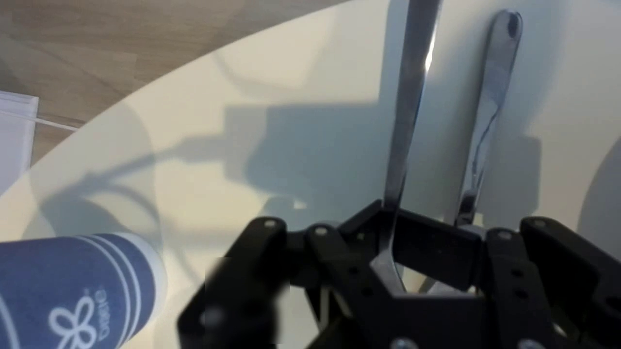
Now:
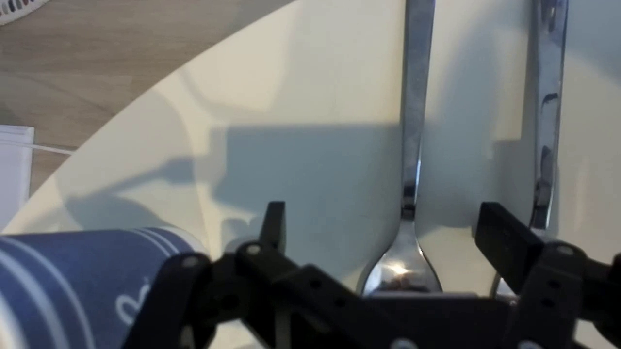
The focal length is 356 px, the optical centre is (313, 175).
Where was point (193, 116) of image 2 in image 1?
[158, 130]
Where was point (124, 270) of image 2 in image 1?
[64, 283]
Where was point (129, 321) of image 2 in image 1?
[60, 332]
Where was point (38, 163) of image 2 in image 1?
[42, 133]
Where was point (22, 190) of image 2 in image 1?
[23, 161]
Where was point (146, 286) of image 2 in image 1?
[86, 297]
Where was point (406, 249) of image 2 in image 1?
hidden
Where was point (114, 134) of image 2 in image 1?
[84, 140]
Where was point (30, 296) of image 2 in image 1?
out of view
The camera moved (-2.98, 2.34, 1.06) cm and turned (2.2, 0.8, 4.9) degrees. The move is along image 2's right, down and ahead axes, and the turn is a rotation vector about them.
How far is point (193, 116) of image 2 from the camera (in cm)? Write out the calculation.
In image 1: (158, 130)
Lens distortion: small
Corrected for the turn = (158, 130) rotated by (-2.2, -0.8, -4.9) degrees = (150, 157)
Disparity in x = 150 - 193 = -43 px
Pixels from centre = 150 - 313 = -163 px
Depth = (focal length * move right - pixels from centre * move ahead) / disparity = (356 * (-2.98) - (-163) * 1.06) / (-43) = (-1060.88 - (-172.78)) / (-43) = -888.1 / (-43) = 20.7 cm
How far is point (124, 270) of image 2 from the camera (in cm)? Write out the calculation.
In image 1: (64, 283)
Lens distortion: small
Corrected for the turn = (64, 283) rotated by (-2.2, -0.8, -4.9) degrees = (64, 321)
Disparity in x = 64 - 124 = -60 px
Pixels from centre = 64 - 313 = -249 px
Depth = (focal length * move right - pixels from centre * move ahead) / disparity = (356 * (-2.98) - (-249) * 1.06) / (-60) = (-1060.88 - (-263.94)) / (-60) = -796.94 / (-60) = 13.3 cm
